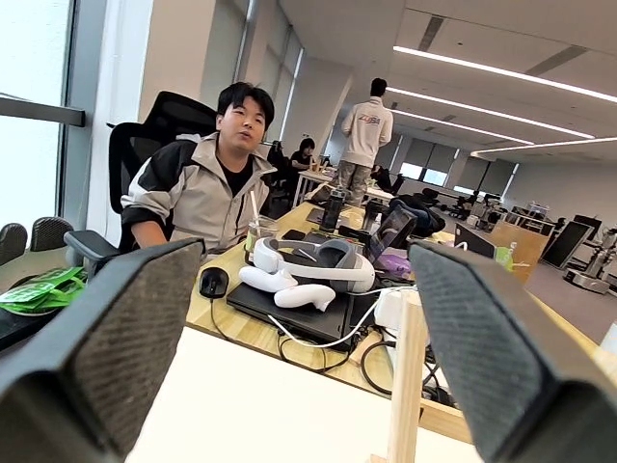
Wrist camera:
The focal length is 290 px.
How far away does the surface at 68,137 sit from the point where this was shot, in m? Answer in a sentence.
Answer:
The surface at 68,137 is at a depth of 1.32 m.
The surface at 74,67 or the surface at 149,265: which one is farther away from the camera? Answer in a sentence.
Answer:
From the camera's viewpoint, the farther of the surface at 74,67 and the surface at 149,265 is the surface at 74,67.
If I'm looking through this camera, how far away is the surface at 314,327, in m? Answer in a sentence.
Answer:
The photo places the surface at 314,327 at a depth of 0.55 m.
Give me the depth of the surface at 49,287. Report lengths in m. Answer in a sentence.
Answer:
The surface at 49,287 is at a depth of 1.31 m.
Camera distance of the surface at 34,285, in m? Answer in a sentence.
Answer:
From the viewpoint of this photo, the surface at 34,285 is 1.31 m away.
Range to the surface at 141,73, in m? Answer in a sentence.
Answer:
The surface at 141,73 lies at roughly 1.19 m from the camera.
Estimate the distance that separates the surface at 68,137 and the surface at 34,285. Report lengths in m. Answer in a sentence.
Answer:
The 3D distance between the surface at 68,137 and the surface at 34,285 comes to 0.69 m.
